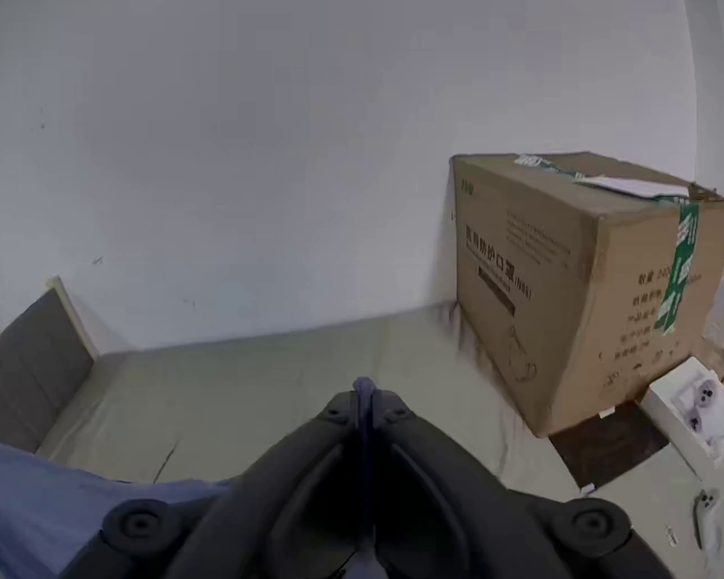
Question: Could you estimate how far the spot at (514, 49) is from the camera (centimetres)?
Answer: 69.7 centimeters from the camera.

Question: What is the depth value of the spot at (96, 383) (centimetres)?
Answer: The depth is 90.5 centimeters.

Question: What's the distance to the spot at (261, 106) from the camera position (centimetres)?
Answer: Around 75.3 centimeters.

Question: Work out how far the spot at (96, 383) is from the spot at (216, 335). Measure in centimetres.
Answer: Roughly 54.5 centimeters.

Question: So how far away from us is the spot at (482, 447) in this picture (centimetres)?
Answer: It's 60.6 centimeters away.

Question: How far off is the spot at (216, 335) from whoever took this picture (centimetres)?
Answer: Roughly 109.5 centimeters from the viewpoint.

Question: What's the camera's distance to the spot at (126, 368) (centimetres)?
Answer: It's about 98.0 centimeters away.

